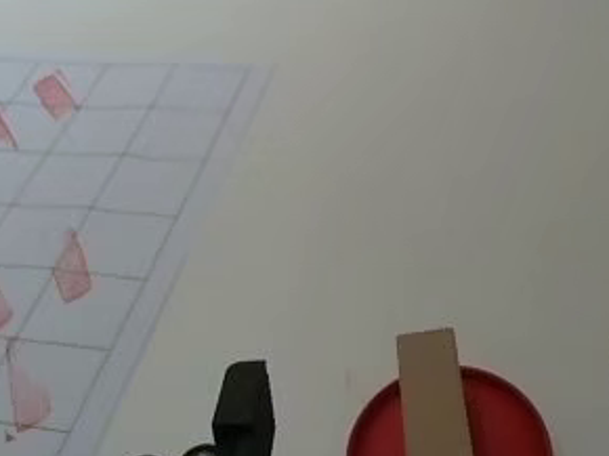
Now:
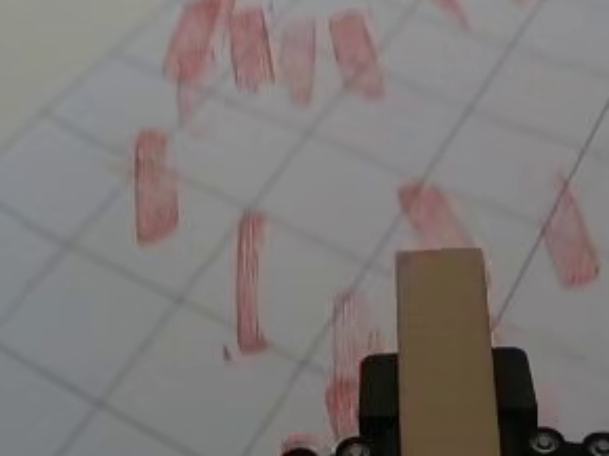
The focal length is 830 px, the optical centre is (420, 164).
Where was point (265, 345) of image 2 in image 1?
out of view
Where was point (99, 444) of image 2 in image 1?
out of view
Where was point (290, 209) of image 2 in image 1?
out of view
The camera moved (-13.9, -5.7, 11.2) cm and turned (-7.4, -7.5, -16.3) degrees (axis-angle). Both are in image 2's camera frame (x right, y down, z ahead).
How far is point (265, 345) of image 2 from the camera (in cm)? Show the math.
Match in image 1: out of view, so can't triangulate
Estimated depth ≈ 21.6 cm
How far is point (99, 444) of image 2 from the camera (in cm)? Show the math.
Match in image 1: out of view, so can't triangulate
Estimated depth ≈ 19.9 cm
